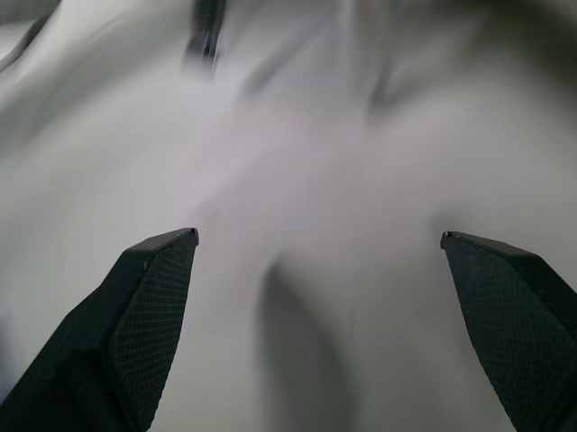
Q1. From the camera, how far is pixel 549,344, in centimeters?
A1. approx. 6 cm

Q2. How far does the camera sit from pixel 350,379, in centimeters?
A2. approx. 10 cm

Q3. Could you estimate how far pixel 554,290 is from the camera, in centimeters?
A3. approx. 6 cm

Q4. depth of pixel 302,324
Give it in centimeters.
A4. approx. 11 cm

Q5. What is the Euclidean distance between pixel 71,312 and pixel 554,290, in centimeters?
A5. approx. 9 cm

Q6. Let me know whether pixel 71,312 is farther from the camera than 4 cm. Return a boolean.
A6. true

